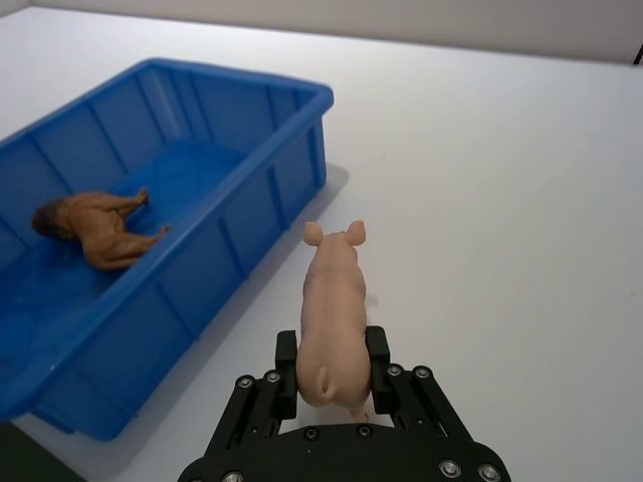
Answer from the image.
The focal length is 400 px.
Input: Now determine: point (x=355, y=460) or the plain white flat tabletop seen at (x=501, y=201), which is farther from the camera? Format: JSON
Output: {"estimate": "plain white flat tabletop seen at (x=501, y=201)"}
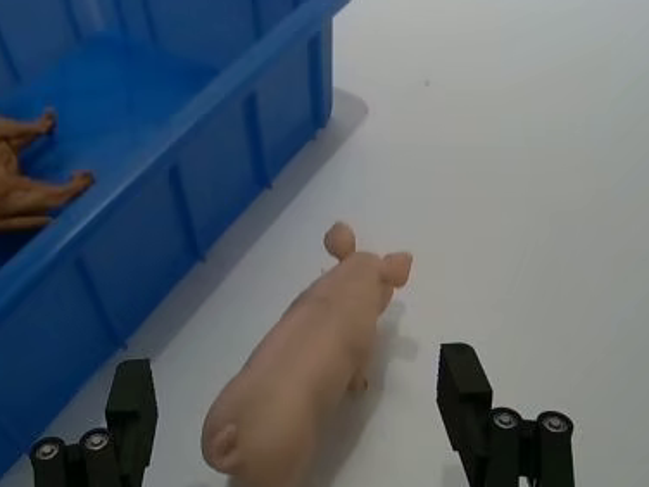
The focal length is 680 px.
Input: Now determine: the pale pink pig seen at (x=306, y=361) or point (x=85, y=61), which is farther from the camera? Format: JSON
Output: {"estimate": "point (x=85, y=61)"}
